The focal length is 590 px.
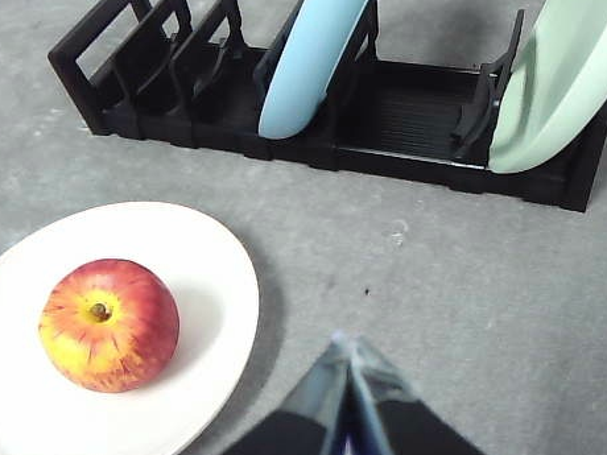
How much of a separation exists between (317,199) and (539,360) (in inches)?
7.48

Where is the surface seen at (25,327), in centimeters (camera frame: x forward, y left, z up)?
(39.7, 17.7, -6.5)

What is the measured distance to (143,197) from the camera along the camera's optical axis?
0.469m

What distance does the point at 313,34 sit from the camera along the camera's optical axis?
0.328m

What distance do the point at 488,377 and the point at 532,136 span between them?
0.137m

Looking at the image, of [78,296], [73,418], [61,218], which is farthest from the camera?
[61,218]

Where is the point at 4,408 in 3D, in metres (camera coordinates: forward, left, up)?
(0.361, 0.174, -0.106)

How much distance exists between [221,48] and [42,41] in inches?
8.78

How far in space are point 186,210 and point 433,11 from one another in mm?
317

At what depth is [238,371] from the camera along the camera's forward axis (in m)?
0.337

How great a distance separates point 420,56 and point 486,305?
0.260m

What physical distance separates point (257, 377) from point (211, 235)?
10.3 centimetres

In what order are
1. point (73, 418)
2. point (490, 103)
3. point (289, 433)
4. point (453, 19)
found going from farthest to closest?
point (453, 19)
point (490, 103)
point (73, 418)
point (289, 433)

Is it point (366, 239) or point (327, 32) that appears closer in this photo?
point (327, 32)

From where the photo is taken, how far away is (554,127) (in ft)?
0.980

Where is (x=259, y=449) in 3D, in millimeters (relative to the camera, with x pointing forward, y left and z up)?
(84, 6, -31)

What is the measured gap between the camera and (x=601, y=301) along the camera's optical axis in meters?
0.344

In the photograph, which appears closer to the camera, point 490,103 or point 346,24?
point 346,24

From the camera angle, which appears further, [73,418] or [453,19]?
[453,19]

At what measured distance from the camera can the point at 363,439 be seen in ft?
0.329

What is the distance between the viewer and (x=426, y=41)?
1.754 ft

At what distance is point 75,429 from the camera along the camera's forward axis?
13.75 inches

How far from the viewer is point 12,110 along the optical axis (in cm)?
56.8
